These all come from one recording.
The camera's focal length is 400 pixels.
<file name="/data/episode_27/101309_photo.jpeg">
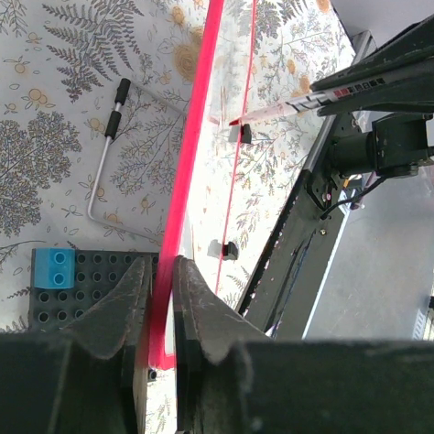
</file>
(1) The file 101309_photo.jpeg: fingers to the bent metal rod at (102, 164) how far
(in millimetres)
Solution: 248 mm.
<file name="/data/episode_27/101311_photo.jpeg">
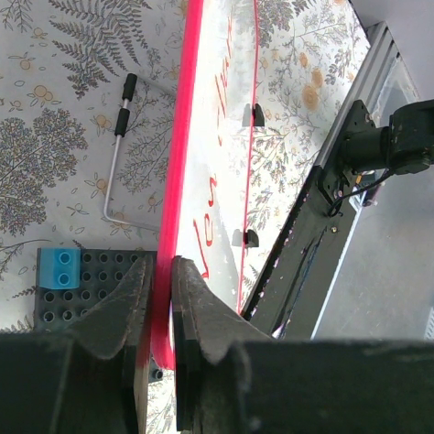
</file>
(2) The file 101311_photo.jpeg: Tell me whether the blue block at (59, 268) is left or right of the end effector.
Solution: Left.
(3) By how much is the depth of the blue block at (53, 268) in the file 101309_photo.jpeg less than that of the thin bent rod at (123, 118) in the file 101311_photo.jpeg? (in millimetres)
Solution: 63 mm.
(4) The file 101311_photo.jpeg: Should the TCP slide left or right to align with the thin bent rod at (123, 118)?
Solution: Left.
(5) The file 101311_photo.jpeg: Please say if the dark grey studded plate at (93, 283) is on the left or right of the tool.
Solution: Left.
